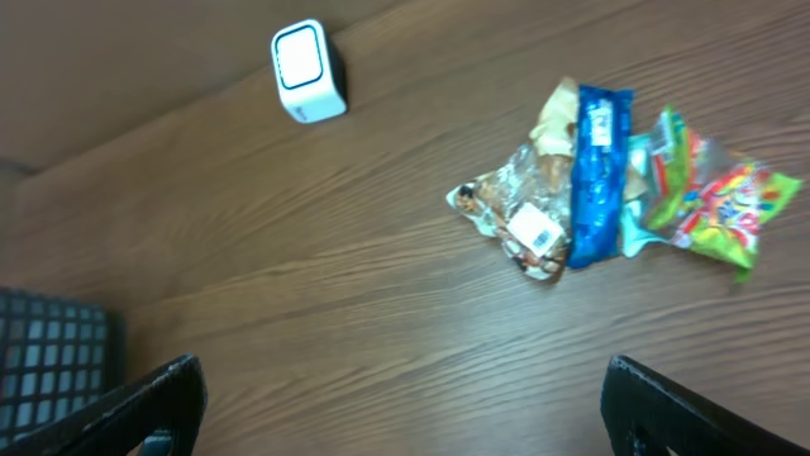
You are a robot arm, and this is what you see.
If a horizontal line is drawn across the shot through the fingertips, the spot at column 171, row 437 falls below it.
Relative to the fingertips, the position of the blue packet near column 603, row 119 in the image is higher.
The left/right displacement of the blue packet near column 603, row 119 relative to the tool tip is 0.202 m to the right.
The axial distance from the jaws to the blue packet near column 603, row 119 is 0.350 m.
